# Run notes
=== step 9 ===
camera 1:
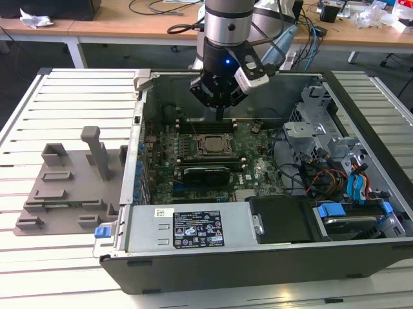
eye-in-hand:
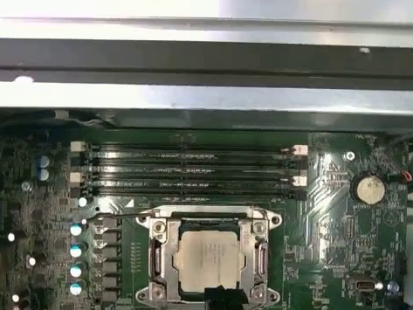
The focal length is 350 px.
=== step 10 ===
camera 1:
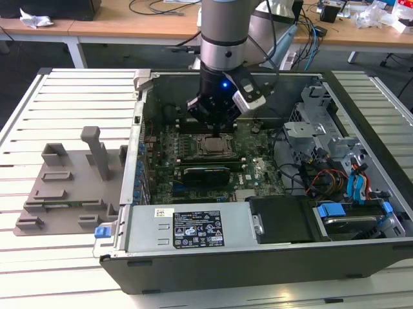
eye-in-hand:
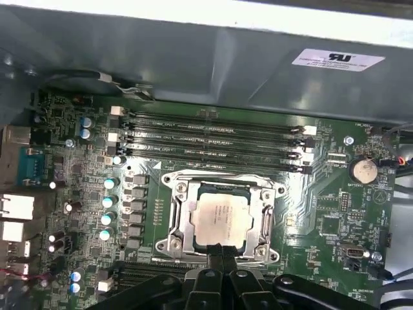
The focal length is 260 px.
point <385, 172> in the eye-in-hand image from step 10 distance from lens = 21.6 centimeters
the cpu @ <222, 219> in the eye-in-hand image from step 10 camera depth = 20.6 centimeters
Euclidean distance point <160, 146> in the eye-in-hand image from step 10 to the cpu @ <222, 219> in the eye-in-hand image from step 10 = 7.8 centimeters
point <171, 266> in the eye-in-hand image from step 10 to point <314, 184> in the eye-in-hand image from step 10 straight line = 13.8 centimeters
